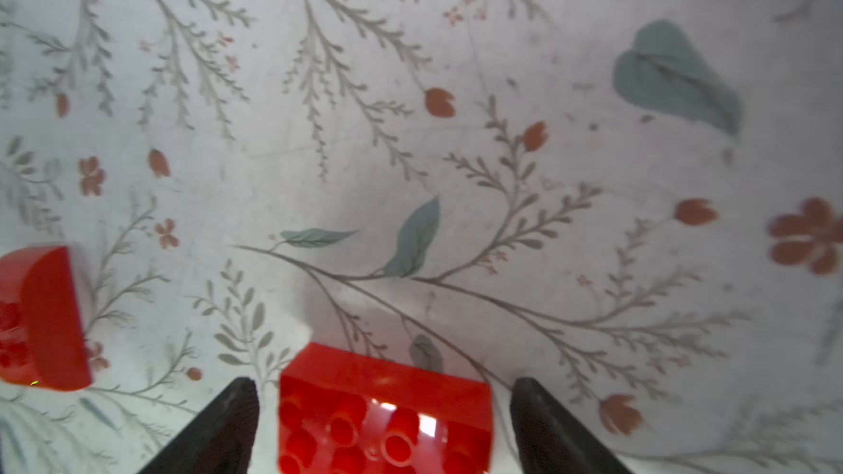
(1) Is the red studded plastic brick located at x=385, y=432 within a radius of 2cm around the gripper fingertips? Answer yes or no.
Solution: yes
